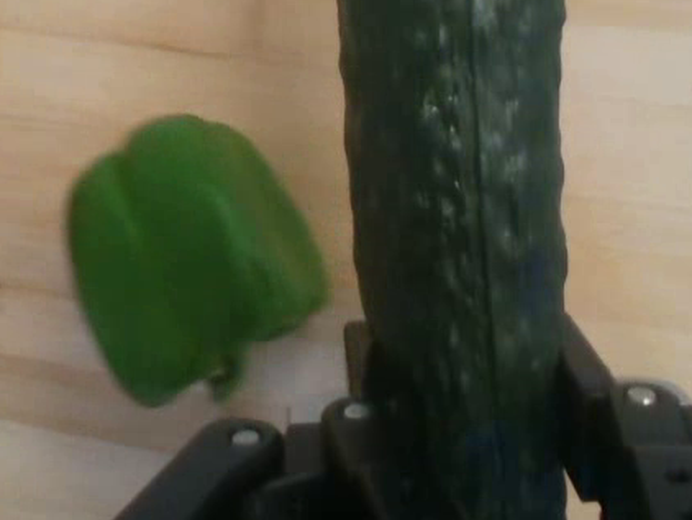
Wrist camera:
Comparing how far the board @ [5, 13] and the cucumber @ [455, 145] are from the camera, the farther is the board.
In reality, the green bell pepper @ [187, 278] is 7.6 cm wide.
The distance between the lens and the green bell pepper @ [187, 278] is 28.8 cm.
